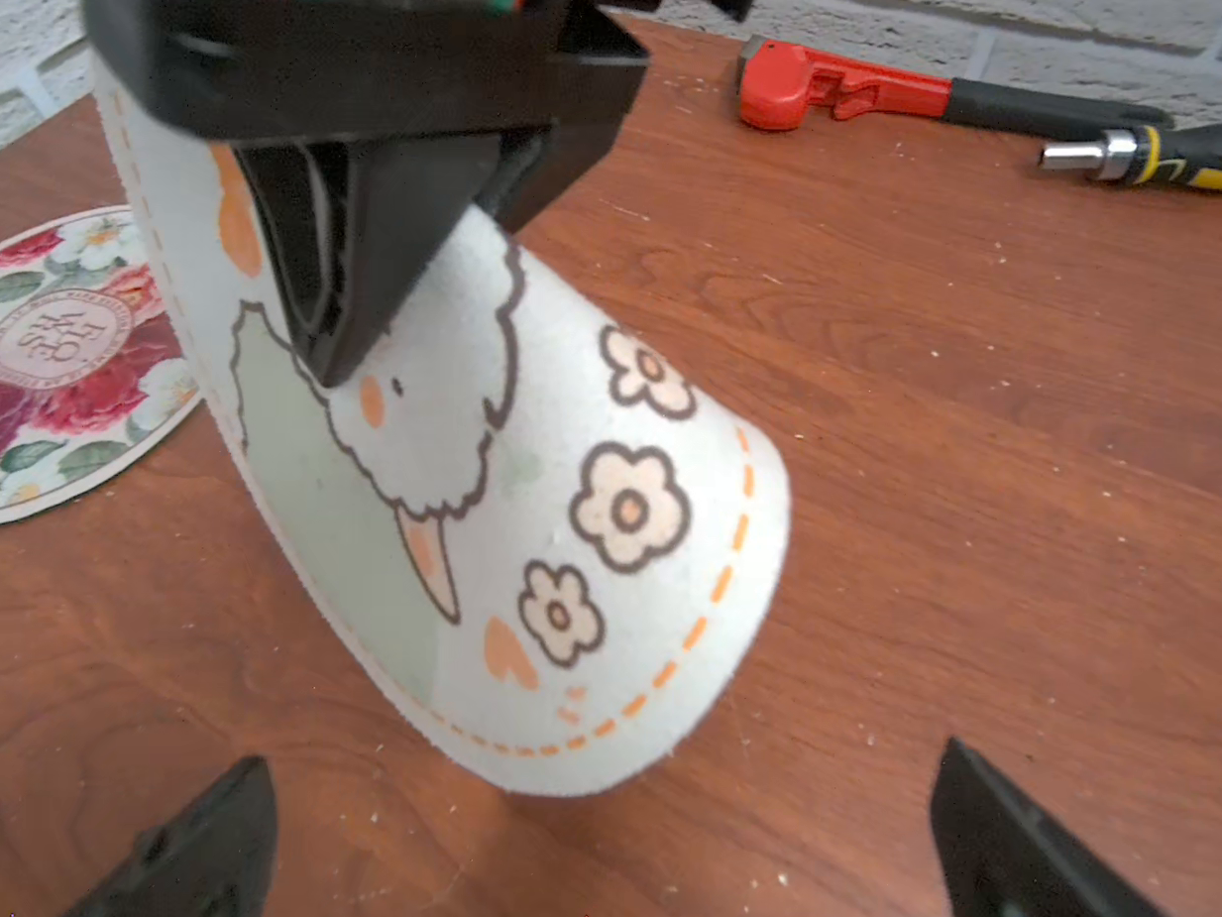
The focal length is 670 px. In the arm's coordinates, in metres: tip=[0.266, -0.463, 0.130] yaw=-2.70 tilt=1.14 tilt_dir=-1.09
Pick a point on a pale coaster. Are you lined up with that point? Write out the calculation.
Pale coaster: pixel (600, 524)
Spot straight below the gripper: (620, 794)
Gap right in the picture ≈ -0.001 m
Gap up in the picture ≈ 0.027 m
Picture right, in the arm's axes = (cos(yaw), sin(yaw)) = (cos(-2.70), sin(-2.70)) = (-0.904, -0.427)
Picture up, in the arm's axes = (-sin(yaw), cos(yaw)) = (0.427, -0.904)
Move = gap right × picture right + gap up × picture up = -0.001 × (-0.904, -0.427) + 0.027 × (0.427, -0.904) = (0.012, -0.024) m
Target = tip + move = (0.266, -0.463) + (0.012, -0.024) = (0.278, -0.487) m
Distance to move = √(0.012² + (-0.024)²) = 0.027 m
Lined up (within 0.02 m)? 0.027 ≥ 0.02, so no
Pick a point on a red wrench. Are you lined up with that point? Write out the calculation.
Red wrench: pixel (835, 92)
Spot straight below the gripper: (620, 794)
Gap right in the picture ≈ 0.118 m
Gap up in the picture ≈ 0.330 m
Picture right, in the arm's axes = (cos(yaw), sin(yaw)) = (cos(-2.70), sin(-2.70)) = (-0.904, -0.427)
Picture up, in the arm's axes = (-sin(yaw), cos(yaw)) = (0.427, -0.904)
Move = gap right × picture right + gap up × picture up = 0.118 × (-0.904, -0.427) + 0.330 × (0.427, -0.904) = (0.034, -0.349) m
Target = tip + move = (0.266, -0.463) + (0.034, -0.349) = (0.300, -0.812) m
Distance to move = √(0.034² + (-0.349)²) = 0.351 m
Lined up (within 0.02 m)? 0.351 ≥ 0.02, so no
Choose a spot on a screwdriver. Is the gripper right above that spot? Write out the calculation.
Screwdriver: pixel (1186, 154)
Spot straight below the gripper: (620, 794)
Gap right in the picture ≈ 0.264 m
Gap up in the picture ≈ 0.257 m
Picture right, in the arm's axes = (cos(yaw), sin(yaw)) = (cos(-2.70), sin(-2.70)) = (-0.904, -0.427)
Picture up, in the arm's axes = (-sin(yaw), cos(yaw)) = (0.427, -0.904)
Move = gap right × picture right + gap up × picture up = 0.264 × (-0.904, -0.427) + 0.257 × (0.427, -0.904) = (-0.129, -0.345) m
Target = tip + move = (0.266, -0.463) + (-0.129, -0.345) = (0.137, -0.808) m
Distance to move = √((-0.129)² + (-0.345)²) = 0.368 m
Lined up (within 0.02 m)? 0.368 ≥ 0.02, so no
